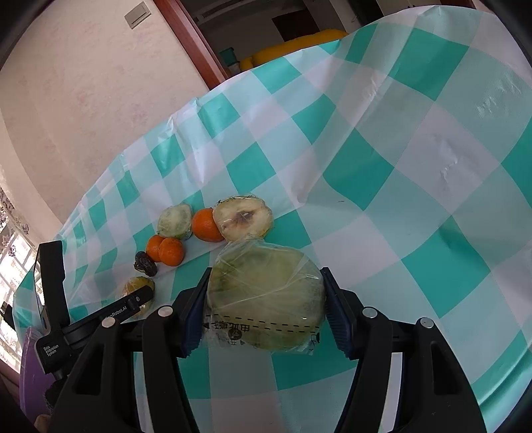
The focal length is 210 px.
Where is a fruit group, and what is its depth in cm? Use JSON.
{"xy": [206, 226], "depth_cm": 22.8}
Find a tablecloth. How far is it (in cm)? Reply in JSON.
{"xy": [415, 167], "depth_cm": 10.9}
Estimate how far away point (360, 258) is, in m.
0.149
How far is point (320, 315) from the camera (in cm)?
9.0
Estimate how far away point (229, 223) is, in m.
0.206
